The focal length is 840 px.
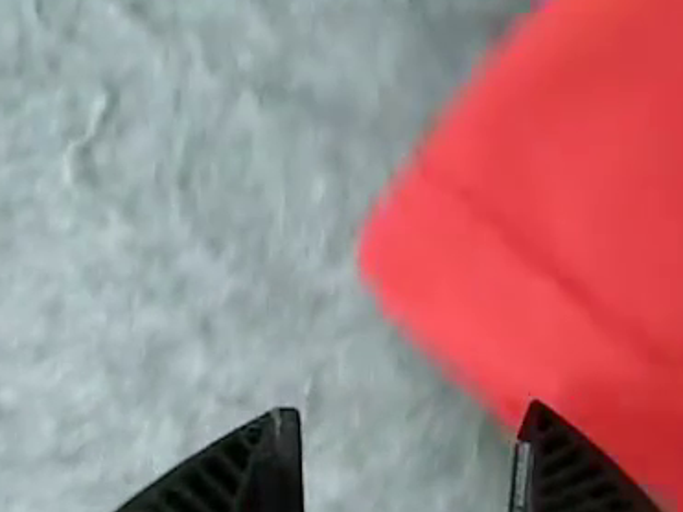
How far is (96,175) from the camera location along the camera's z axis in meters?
0.168

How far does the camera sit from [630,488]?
0.352ft

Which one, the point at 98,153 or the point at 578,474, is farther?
the point at 98,153

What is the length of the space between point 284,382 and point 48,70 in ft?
0.264

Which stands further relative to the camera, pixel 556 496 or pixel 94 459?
pixel 94 459

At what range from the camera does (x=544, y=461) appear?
0.374 feet

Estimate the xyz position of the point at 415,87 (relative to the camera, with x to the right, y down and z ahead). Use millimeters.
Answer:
(14, -32, 164)

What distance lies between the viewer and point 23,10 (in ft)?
0.515

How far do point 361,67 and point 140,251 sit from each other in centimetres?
5.9

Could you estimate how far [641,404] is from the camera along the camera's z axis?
0.517ft

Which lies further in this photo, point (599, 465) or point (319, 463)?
point (319, 463)

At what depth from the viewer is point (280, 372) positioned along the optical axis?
18.6 cm

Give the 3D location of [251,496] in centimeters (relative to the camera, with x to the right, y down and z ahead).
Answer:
(-1.2, 3.3, 11.4)

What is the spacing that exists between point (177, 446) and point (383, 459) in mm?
48

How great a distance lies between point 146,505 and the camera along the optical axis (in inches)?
4.17

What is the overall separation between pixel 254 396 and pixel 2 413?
0.058 meters

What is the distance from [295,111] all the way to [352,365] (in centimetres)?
5.8

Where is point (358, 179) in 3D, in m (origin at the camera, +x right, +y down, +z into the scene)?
(0.003, -0.015, 0.169)

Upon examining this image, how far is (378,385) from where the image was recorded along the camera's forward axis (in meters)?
0.187

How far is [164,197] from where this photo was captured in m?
0.170

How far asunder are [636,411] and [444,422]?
1.86 inches
